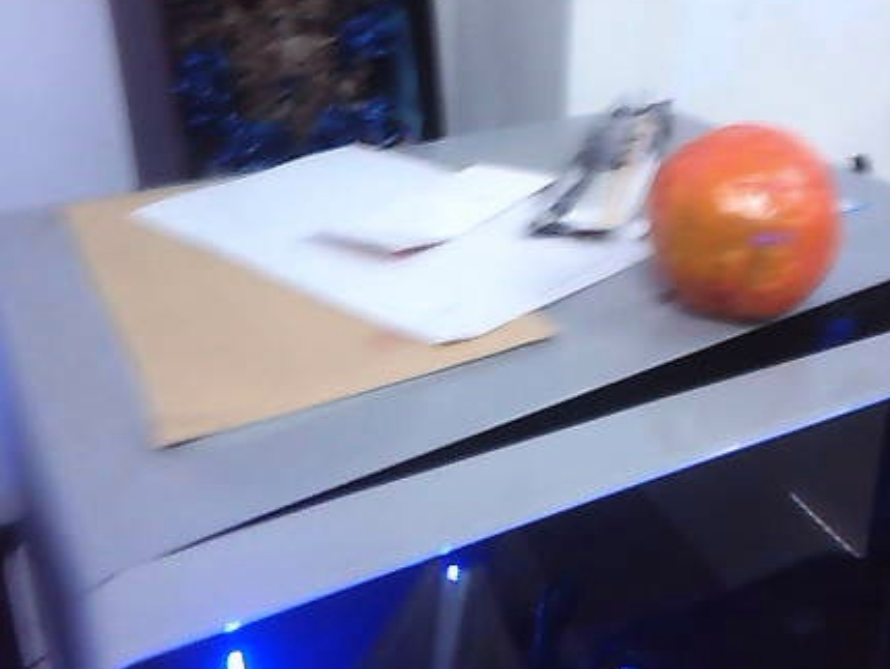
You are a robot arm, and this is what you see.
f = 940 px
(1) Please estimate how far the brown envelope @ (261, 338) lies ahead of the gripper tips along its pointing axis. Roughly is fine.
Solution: 21 cm
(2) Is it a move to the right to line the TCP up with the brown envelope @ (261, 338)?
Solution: No
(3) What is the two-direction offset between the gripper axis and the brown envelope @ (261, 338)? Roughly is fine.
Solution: Left by 10 cm, down by 13 cm
